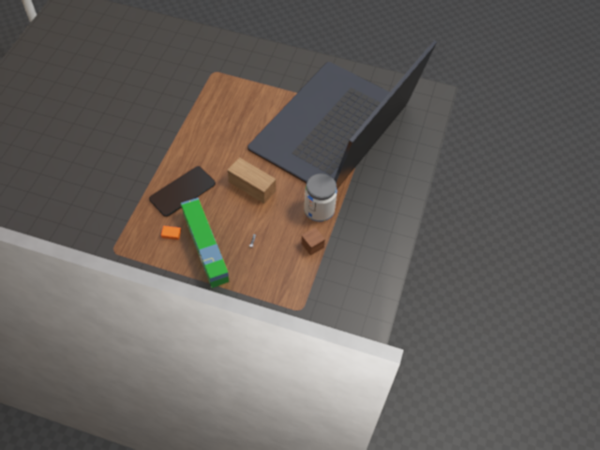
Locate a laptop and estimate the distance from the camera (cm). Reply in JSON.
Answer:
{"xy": [333, 121], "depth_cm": 170.7}

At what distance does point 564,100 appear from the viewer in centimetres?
263.5

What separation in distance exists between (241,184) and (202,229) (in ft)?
0.518

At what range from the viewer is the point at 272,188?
1577 millimetres

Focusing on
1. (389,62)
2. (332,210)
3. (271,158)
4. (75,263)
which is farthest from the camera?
(389,62)

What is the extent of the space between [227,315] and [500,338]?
4.482 feet

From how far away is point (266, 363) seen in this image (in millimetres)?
1048

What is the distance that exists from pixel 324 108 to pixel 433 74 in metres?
1.102

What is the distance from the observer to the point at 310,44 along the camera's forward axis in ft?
9.070

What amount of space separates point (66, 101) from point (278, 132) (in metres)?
0.542

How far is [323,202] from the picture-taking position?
1.496 meters

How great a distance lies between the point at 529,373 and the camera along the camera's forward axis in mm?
2041

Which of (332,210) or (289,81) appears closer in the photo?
(332,210)

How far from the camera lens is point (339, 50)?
2.752m

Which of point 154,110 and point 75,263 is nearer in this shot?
point 75,263

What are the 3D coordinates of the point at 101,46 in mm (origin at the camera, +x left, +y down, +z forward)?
(525, -473, 1846)

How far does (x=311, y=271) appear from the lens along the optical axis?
1493 mm

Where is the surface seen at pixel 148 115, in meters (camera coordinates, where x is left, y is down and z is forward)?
(0.374, -0.270, 1.719)

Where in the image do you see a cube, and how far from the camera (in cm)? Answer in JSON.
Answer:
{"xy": [312, 241], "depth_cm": 149.1}
